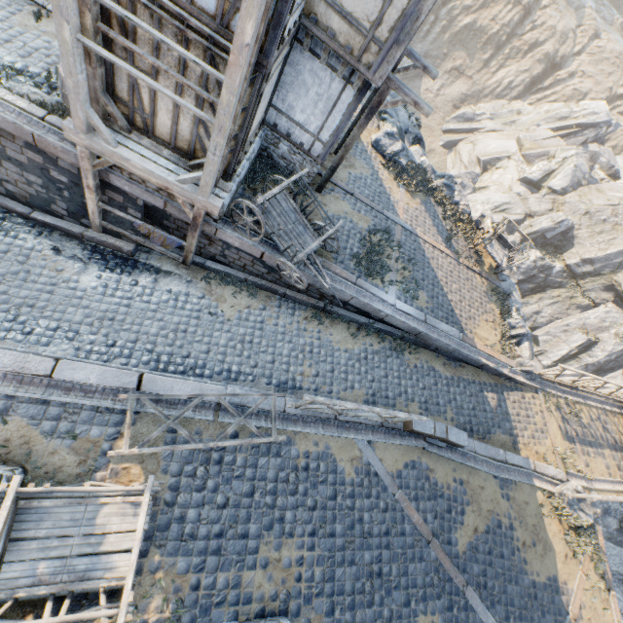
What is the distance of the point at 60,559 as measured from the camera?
481 cm

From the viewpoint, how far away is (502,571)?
8.52 metres

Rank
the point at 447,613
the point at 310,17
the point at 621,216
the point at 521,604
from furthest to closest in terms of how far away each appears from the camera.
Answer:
the point at 621,216, the point at 521,604, the point at 447,613, the point at 310,17

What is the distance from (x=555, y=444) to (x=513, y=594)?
18.2ft

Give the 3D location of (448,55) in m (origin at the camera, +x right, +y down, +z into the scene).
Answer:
(17.54, -32.76, 39.94)

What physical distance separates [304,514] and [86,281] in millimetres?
8753

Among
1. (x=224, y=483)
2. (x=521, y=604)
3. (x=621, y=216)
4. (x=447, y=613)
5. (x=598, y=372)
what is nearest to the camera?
(x=224, y=483)

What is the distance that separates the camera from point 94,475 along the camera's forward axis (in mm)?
5469

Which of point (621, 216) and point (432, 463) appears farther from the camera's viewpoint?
point (621, 216)

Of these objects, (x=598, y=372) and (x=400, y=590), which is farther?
(x=598, y=372)

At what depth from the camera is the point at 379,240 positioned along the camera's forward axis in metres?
11.6

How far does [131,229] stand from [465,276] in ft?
42.2

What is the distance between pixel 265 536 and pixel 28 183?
11.0m

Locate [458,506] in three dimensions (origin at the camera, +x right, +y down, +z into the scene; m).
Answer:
(4.12, 5.45, 8.70)

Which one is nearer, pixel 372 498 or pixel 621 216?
pixel 372 498

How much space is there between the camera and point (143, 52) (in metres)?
5.87

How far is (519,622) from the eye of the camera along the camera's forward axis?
26.7 feet

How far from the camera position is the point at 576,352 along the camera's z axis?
2516cm

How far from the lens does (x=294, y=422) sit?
747cm

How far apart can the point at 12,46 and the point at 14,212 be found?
4.26 metres

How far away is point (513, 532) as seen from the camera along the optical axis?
9219 millimetres

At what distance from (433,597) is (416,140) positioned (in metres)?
18.5

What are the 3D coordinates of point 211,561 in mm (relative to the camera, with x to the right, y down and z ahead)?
(-1839, 4603, 5742)
